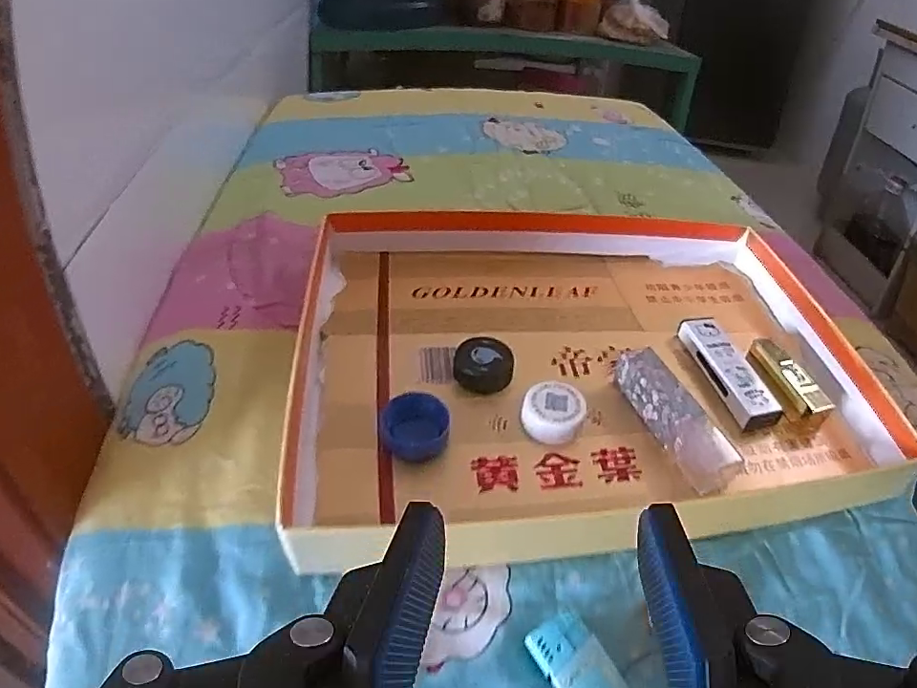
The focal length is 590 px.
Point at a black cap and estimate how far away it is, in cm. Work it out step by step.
Position in the image: (483, 363)
Endpoints: (452, 360), (513, 371)
Span in the image = √((513 - 452)² + (371 - 360)²) = 62 px
Physical span ≈ 3.0 cm
Distance from the camera = focal length × physical span / span in the image = 590 × 3.0 / 62 = 28.5 cm
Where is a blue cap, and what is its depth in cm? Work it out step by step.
Position in the image: (415, 425)
Endpoints: (379, 428), (450, 428)
Span in the image = 450 - 379 = 71 px
Physical span ≈ 3.1 cm
Distance from the camera = focal length × physical span / span in the image = 590 × 3.1 / 71 = 25.8 cm
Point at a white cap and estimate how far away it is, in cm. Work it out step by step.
Position in the image: (553, 410)
Endpoints: (524, 398), (581, 427)
Span in the image = √((581 - 524)² + (427 - 398)²) = 64 px
Physical span ≈ 2.9 cm
Distance from the camera = focal length × physical span / span in the image = 590 × 2.9 / 64 = 26.7 cm
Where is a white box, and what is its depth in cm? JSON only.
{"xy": [729, 371], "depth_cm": 31.1}
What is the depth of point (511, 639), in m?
0.196
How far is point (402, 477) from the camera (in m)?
0.244
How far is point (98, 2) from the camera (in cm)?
18.9
